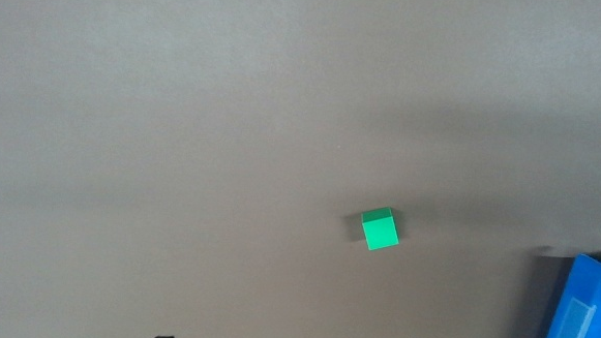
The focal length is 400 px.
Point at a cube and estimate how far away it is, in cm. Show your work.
Position in the image: (380, 228)
Edges: (375, 209), (384, 247)
Span in the image = √((384 − 375)² + (247 − 209)²) = 39 px
True span ≈ 4.6 cm
Distance from the camera = focal length × true span ÷ span in the image = 400 × 4.6 ÷ 39 = 47.2 cm
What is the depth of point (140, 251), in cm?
50.3
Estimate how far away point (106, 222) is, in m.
0.492
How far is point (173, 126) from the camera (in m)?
0.449
